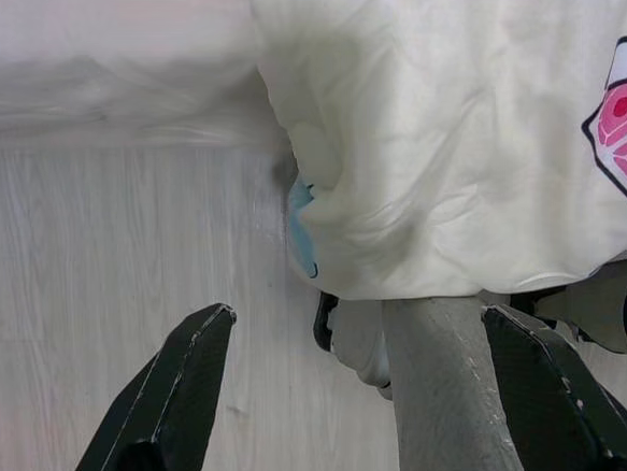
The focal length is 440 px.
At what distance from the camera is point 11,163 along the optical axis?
0.647 m

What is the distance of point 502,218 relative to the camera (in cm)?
24.3

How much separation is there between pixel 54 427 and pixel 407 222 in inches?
29.90

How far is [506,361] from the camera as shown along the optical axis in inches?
3.87

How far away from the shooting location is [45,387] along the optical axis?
0.703m

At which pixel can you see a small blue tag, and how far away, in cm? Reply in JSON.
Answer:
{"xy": [299, 234], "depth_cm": 25.3}

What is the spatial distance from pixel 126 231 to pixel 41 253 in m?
0.138

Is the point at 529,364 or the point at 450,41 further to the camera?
the point at 450,41

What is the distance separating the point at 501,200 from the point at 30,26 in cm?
25.9

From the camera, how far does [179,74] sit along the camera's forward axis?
23.9cm

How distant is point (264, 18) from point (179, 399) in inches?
7.16

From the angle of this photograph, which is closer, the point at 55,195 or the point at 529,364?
the point at 529,364

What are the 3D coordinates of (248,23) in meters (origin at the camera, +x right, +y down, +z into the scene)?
(-0.031, -0.105, 0.216)

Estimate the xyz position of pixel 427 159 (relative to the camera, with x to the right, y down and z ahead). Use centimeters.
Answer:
(5.2, -3.5, 19.7)

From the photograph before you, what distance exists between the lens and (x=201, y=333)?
91mm

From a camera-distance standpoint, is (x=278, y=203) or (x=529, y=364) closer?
(x=529, y=364)

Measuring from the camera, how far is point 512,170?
22.0 cm

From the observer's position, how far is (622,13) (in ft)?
0.560
